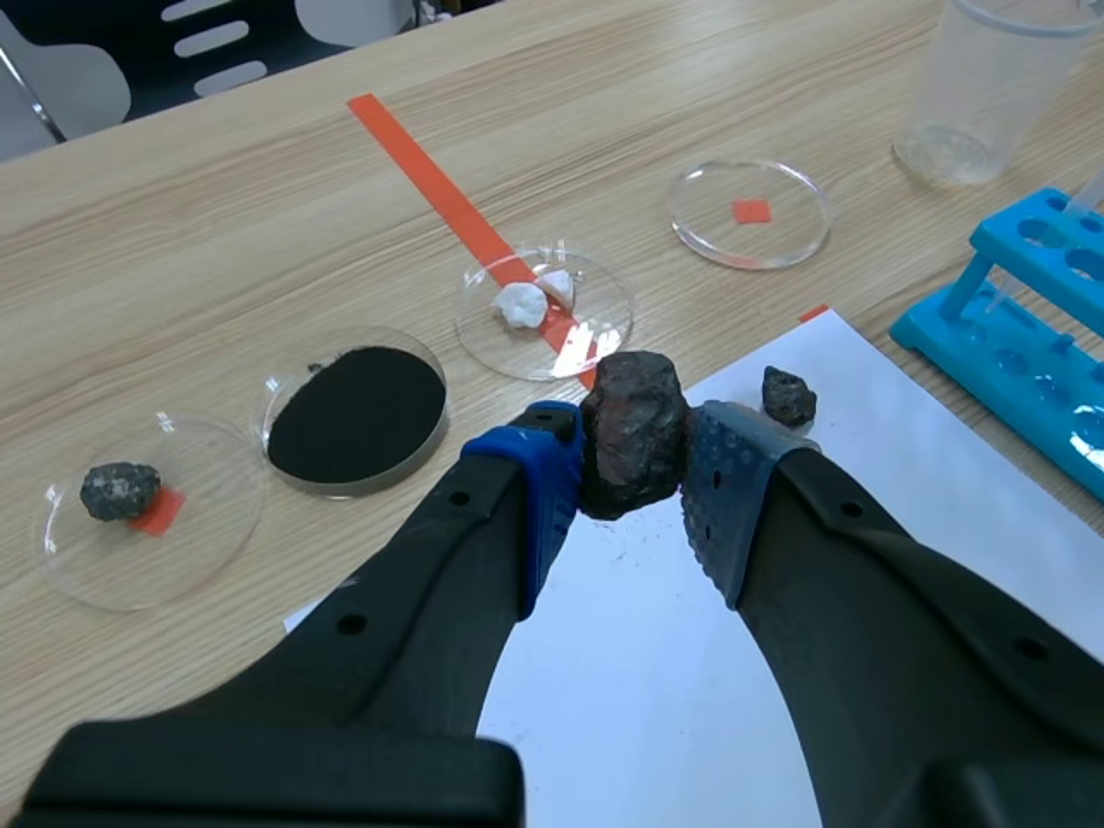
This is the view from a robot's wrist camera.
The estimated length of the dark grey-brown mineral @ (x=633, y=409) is 3.3 centimeters.
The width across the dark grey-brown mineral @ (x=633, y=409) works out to 2.0 centimeters.
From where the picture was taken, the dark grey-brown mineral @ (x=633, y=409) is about 13.8 centimeters away.
